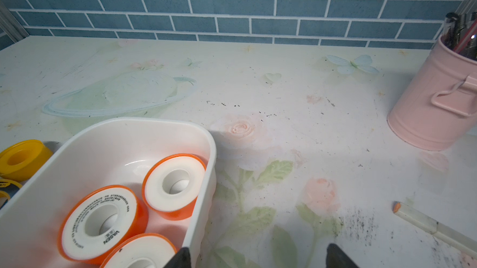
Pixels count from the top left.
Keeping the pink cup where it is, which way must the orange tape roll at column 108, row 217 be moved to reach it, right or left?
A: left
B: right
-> B
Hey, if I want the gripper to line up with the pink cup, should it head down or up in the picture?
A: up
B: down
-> A
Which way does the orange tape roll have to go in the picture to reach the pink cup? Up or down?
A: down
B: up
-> B
